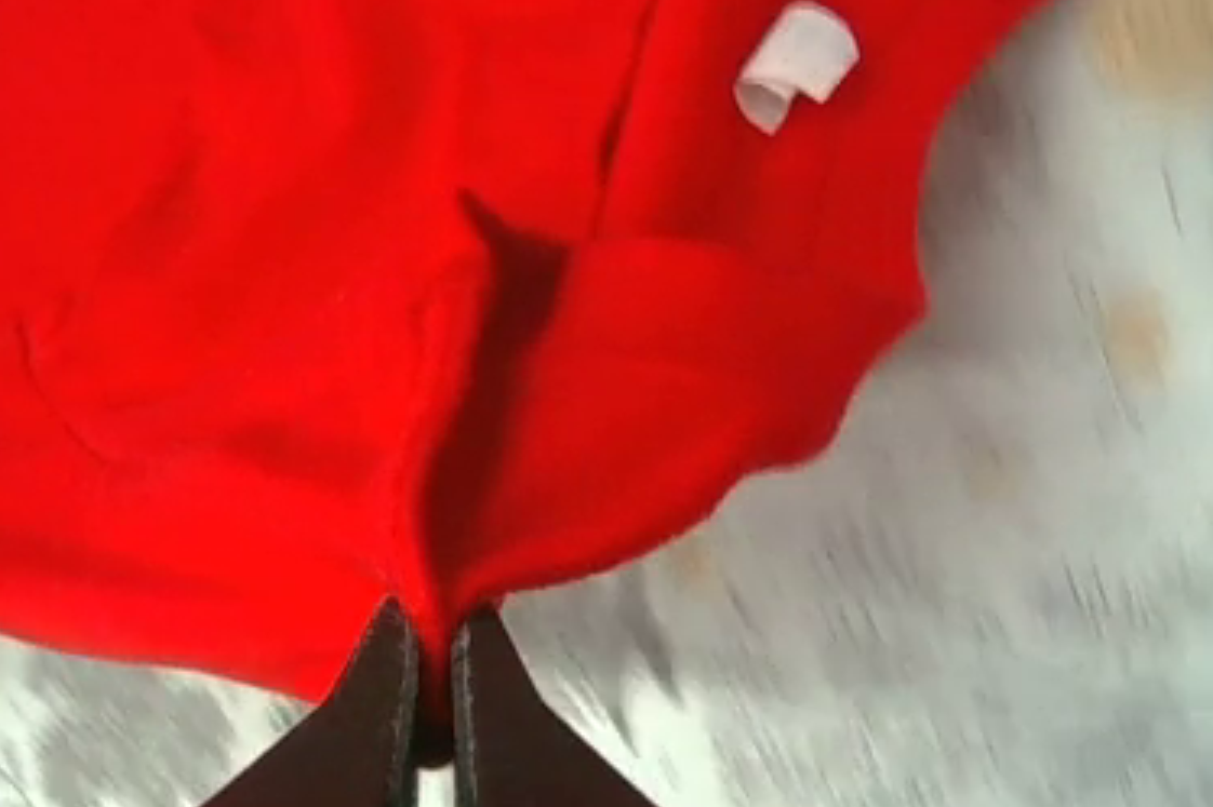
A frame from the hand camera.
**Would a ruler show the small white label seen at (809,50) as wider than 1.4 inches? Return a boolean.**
False

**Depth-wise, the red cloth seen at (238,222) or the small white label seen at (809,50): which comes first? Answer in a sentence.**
Of the red cloth seen at (238,222) and the small white label seen at (809,50), the lower depth value goes to the small white label.

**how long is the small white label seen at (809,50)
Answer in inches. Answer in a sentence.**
End to end, the small white label seen at (809,50) spans about 1.1 inches.

